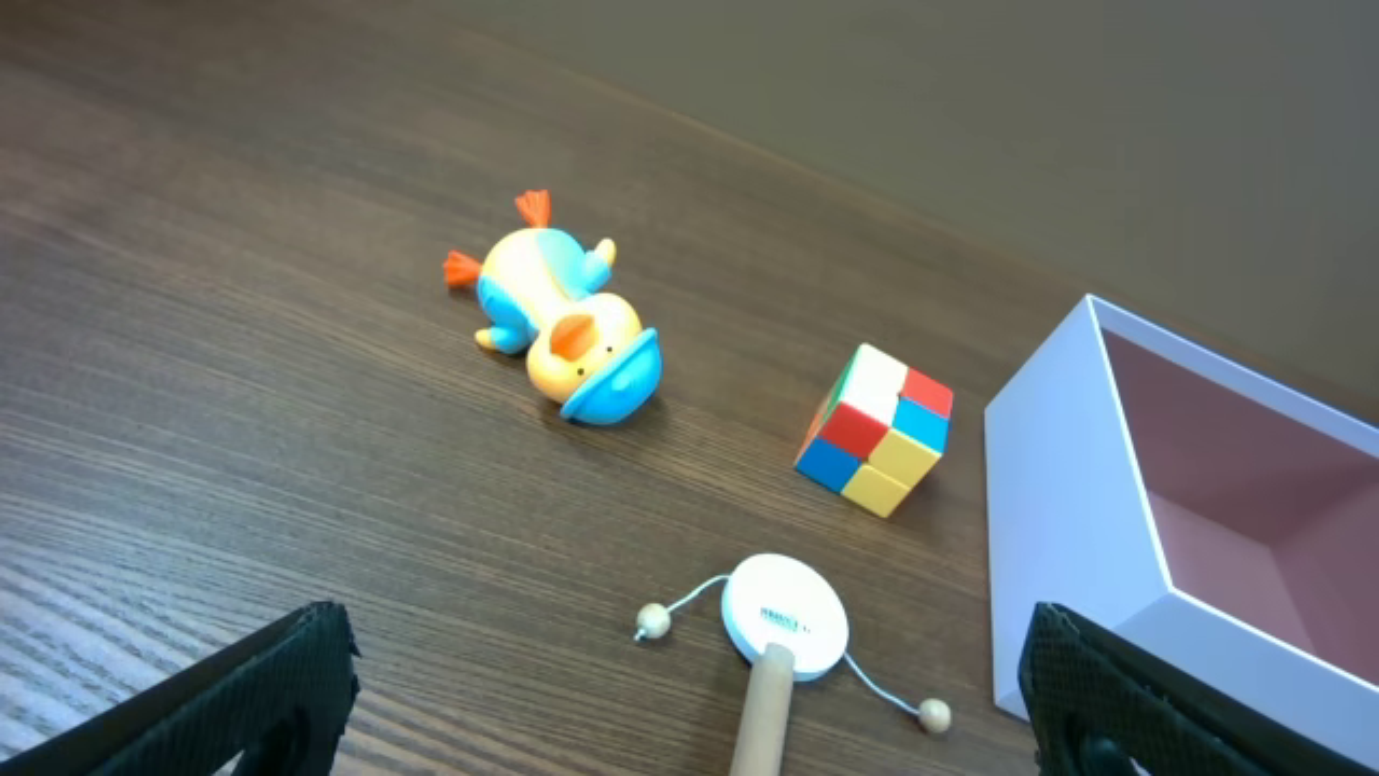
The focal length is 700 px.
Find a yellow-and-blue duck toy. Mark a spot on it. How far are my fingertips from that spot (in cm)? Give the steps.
Where the fingertips would meet: pixel (684, 637), depth ≈ 9.5 cm
Yellow-and-blue duck toy: pixel (576, 330), depth ≈ 28.4 cm
Forward = object depth - fingertip depth = 28.4 - 9.5 = 18.9 cm
Right of the fingertips ≈ -4.6 cm
Down from the fingertips ≈ -5.8 cm
Straight-line distance = √(forward² + right² + down²) = √(18.9² + (-4.6)² + (-5.8)²) = 20.3 cm
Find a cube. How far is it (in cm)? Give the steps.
Position in the image: (878, 430)
Edges: (844, 495), (914, 371)
Size in the image = √((914 - 844)² + (495 - 371)²) = 142 px
Real size ≈ 6.7 cm
Depth = focal length · real size / size in the image = 700 · 6.7 / 142 = 33.0 cm
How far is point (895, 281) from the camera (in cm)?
50.2
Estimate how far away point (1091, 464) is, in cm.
28.2
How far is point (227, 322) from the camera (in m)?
0.29
